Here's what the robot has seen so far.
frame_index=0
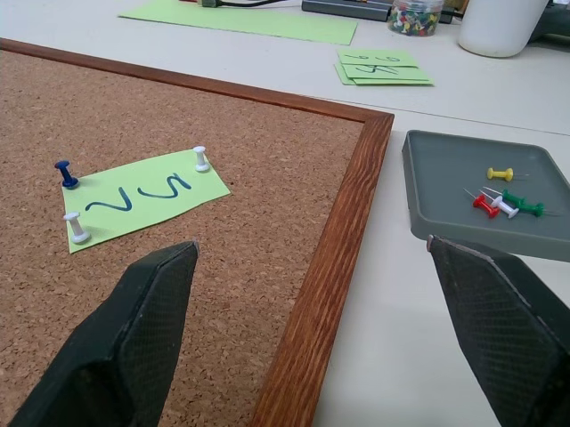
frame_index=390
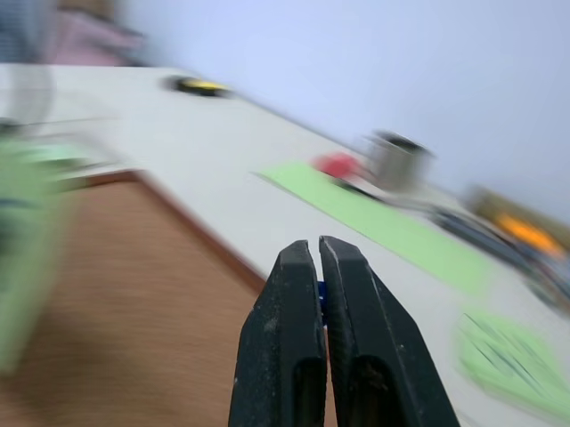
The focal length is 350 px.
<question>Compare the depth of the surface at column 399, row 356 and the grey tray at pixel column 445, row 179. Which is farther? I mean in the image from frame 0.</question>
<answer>The grey tray at pixel column 445, row 179.</answer>
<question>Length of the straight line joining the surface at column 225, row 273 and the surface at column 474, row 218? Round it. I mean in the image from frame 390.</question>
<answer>It comes to 0.43 m.</answer>
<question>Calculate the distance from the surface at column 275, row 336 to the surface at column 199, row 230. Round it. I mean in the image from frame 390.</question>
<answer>Just about 0.26 m.</answer>
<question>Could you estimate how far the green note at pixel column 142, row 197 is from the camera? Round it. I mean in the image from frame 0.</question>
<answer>Estimated at 0.18 m.</answer>
